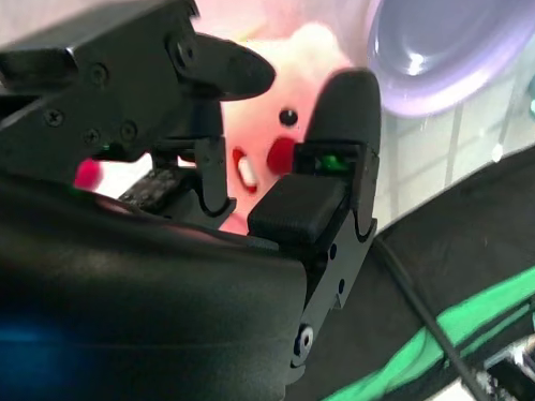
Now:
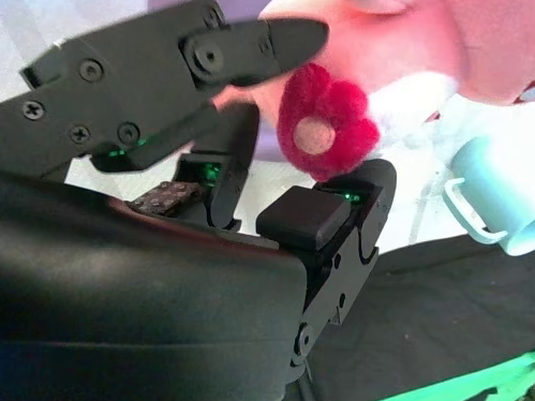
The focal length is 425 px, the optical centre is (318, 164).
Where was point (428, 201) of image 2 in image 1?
[510, 121]
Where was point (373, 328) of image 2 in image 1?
[456, 240]
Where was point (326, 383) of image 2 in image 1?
[428, 289]
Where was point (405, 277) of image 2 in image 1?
[474, 193]
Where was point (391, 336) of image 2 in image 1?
[473, 243]
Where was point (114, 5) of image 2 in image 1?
[326, 23]
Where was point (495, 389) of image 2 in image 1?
out of view
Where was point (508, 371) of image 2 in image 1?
out of view
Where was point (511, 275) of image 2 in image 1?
out of view
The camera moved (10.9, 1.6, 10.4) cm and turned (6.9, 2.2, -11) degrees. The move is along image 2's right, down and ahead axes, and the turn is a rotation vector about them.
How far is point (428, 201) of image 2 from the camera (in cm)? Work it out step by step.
Same point in image 1: (510, 121)
Lens distortion: small
With the camera's turn undone = (510, 121) rotated by (-6.9, -2.2, 11) degrees = (491, 208)
Disparity in x = 491 − 428 = 63 px
Pixels from centre = 491 − 318 = 173 px
Depth = (focal length × move right − pixels from centre × move ahead) ÷ disparity = (425 × 10.9 − 173 × 10.4) ÷ 63 = (4632.5 − 1799.2) ÷ 63 = 2833.3 ÷ 63 = 45.0 cm
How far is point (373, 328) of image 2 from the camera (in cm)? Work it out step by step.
Same point in image 1: (456, 240)
Lens distortion: small
With the camera's turn undone = (456, 240) rotated by (-6.9, -2.2, 11) degrees = (420, 317)
Disparity in x = 420 − 373 = 47 px
Pixels from centre = 420 − 318 = 102 px
Depth = (focal length × move right − pixels from centre × move ahead) ÷ disparity = (425 × 10.9 − 102 × 10.4) ÷ 47 = (4632.5 − 1060.8) ÷ 47 = 3571.7 ÷ 47 = 76.0 cm
